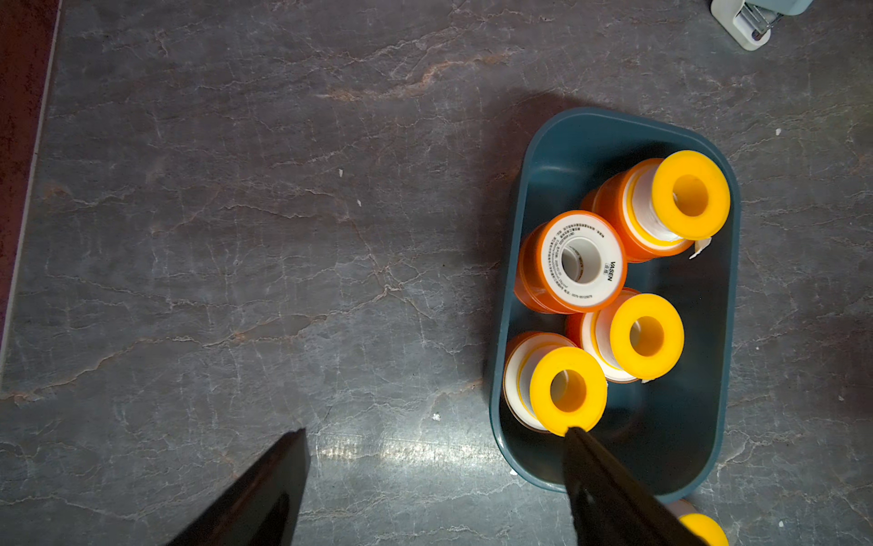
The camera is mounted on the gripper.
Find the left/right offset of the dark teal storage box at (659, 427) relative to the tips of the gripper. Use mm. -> My estimate is 181 mm to the right.
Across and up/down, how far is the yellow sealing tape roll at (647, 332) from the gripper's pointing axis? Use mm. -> It's 163 mm to the right and 57 mm down in the gripper's frame.
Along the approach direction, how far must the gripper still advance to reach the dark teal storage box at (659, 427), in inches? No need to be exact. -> Close to 4 in.
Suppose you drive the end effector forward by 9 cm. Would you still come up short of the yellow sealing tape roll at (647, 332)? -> Yep.
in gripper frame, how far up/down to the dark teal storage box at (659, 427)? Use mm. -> The gripper's vertical error to the dark teal storage box at (659, 427), expressed in its own frame, is 128 mm down.
